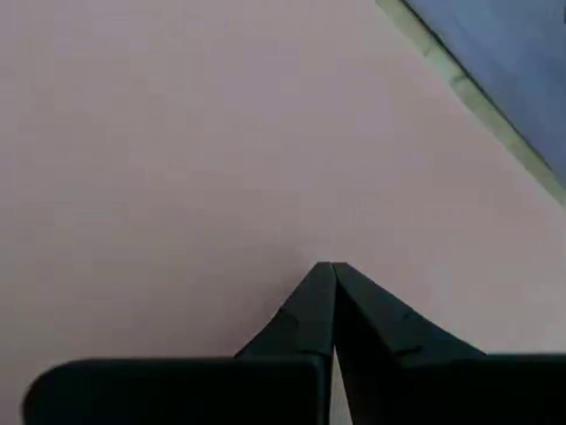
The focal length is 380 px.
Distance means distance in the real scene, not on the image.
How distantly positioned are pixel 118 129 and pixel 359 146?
0.075 meters

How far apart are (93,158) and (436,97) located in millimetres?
126

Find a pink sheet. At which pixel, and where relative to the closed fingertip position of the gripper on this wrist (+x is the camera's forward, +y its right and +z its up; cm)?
[159,155], offset (-0.4, -4.9, 3.5)

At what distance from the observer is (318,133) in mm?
126

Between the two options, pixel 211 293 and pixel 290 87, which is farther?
pixel 290 87

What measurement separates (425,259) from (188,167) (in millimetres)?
80

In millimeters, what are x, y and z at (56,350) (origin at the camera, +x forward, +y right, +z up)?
(83, -48, -29)

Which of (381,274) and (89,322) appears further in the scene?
(381,274)

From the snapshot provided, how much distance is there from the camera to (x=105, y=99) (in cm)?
10.6

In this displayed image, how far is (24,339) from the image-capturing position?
0.266 feet

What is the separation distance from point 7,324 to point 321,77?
114mm

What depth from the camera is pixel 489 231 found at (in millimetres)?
138

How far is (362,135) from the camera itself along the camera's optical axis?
0.132m

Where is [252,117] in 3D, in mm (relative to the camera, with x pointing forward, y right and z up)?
(119, -9, 29)

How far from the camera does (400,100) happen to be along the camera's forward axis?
14.4cm

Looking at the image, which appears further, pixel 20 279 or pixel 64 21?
pixel 64 21

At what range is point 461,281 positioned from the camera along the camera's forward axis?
0.126 m

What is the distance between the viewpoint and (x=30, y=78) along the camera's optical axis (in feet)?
0.334
